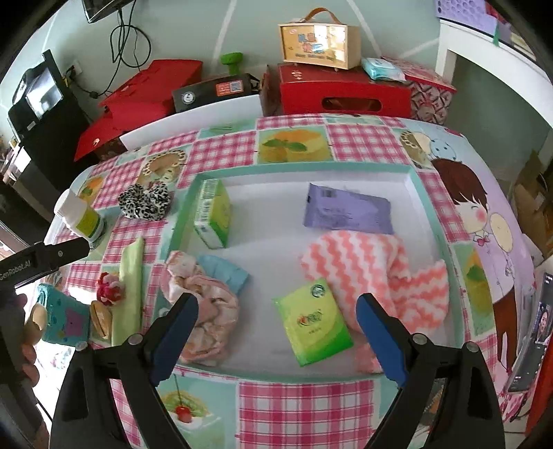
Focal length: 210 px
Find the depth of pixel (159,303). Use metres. About 0.177 metres.
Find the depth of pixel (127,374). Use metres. About 0.046 metres.
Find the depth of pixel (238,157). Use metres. About 0.308 metres.
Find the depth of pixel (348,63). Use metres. About 0.361 metres.
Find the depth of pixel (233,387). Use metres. About 0.155 metres.
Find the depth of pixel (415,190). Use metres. About 0.217 metres.
